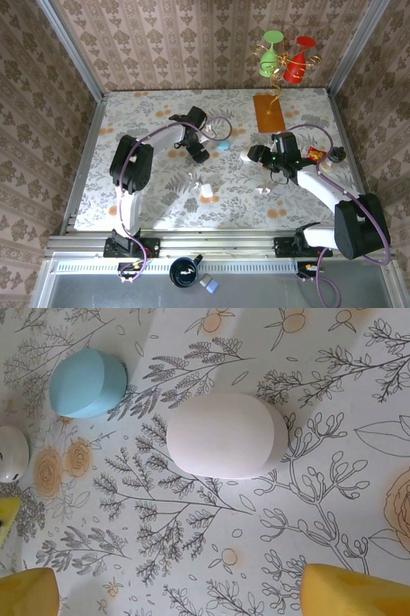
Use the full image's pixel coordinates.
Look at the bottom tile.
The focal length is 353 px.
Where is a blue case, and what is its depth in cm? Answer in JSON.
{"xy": [87, 382], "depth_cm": 22.4}
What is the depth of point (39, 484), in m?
0.297
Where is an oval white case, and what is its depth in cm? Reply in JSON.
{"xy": [227, 436], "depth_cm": 16.1}
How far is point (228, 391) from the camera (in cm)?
19.1
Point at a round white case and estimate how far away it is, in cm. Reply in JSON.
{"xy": [7, 453], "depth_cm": 29.2}
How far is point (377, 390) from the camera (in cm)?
14.8
